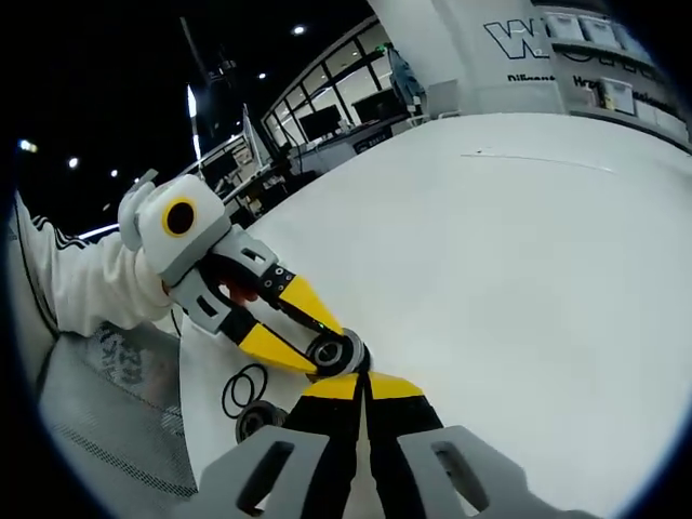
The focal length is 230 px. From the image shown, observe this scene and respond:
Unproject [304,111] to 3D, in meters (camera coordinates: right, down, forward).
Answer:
(-1.170, -3.392, 4.134)

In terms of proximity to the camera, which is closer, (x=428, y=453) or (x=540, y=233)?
(x=428, y=453)

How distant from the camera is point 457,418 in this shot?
0.283 ft

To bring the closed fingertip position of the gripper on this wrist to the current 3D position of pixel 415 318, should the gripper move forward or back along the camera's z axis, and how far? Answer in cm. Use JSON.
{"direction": "forward", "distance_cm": 2.2}

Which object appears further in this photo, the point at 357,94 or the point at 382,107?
the point at 357,94

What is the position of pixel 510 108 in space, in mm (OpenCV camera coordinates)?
(668, -684, 649)

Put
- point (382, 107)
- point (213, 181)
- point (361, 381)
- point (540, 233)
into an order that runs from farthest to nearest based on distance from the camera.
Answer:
point (213, 181)
point (382, 107)
point (540, 233)
point (361, 381)

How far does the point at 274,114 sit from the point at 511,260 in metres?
6.091

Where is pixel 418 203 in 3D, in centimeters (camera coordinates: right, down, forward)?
(7.7, -7.7, 27.1)

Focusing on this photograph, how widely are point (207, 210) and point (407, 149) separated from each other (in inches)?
20.77

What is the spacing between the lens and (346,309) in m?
0.183

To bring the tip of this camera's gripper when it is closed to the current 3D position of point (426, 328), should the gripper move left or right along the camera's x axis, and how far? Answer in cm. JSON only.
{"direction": "right", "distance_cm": 4.0}

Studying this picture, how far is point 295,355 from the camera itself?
121 mm

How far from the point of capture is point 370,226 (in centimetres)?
27.6

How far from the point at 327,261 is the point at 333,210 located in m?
0.151

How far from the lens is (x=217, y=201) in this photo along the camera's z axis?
0.150 metres

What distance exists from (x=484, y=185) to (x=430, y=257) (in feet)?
0.485

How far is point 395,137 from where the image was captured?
0.761m

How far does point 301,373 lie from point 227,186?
158.95 inches

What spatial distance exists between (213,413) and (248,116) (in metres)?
0.797

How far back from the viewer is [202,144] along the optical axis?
3.765 metres

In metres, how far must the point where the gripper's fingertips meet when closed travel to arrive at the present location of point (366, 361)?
0.005

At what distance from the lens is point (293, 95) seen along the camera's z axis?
3.935 m

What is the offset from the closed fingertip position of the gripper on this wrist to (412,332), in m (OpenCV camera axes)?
(0.031, -0.019, 0.014)

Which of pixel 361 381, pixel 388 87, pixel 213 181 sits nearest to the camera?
pixel 361 381

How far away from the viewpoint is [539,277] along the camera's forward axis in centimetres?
12.2
